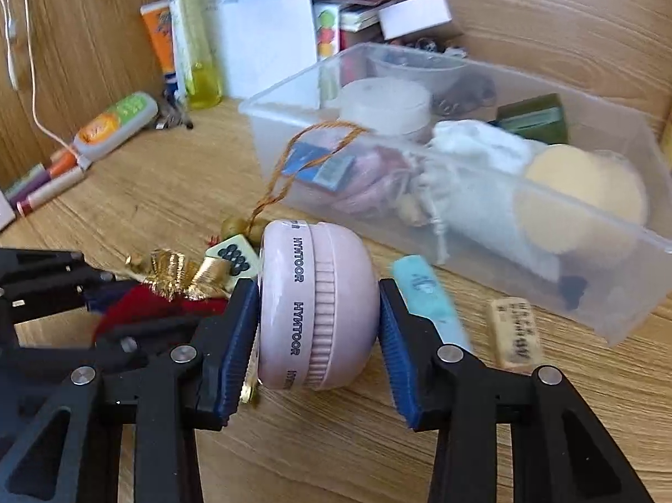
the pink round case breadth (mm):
34
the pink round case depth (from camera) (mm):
93
